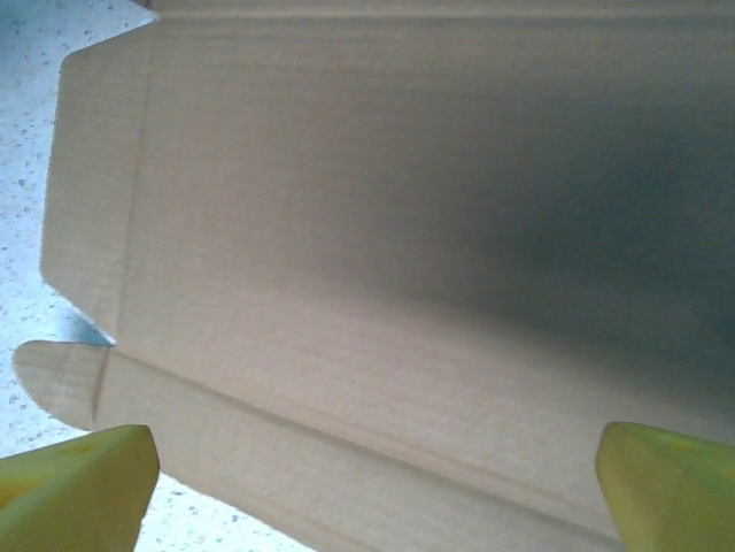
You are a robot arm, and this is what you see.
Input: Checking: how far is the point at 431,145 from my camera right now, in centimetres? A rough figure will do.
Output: 17
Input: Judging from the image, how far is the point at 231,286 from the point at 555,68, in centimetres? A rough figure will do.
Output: 15
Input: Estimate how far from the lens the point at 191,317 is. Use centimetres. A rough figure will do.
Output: 21
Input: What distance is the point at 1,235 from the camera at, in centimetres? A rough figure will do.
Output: 26
